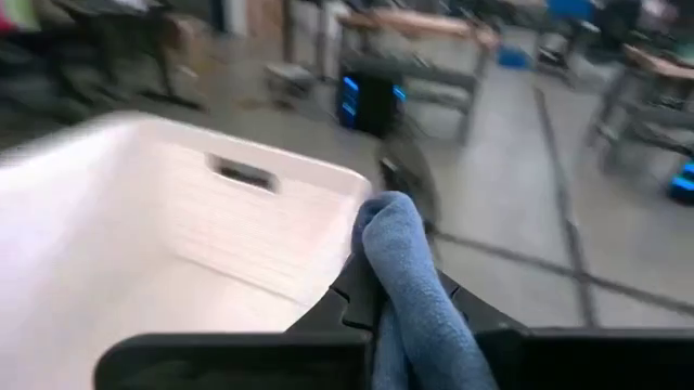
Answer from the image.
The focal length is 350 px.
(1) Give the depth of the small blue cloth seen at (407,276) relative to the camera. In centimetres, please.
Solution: 7.9 centimetres
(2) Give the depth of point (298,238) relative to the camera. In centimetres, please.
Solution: 40.9 centimetres
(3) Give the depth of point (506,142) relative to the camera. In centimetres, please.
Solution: 303.5 centimetres
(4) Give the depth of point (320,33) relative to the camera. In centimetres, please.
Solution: 327.7 centimetres
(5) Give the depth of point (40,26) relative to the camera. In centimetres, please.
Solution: 180.3 centimetres
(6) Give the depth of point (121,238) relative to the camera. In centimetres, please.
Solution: 42.5 centimetres
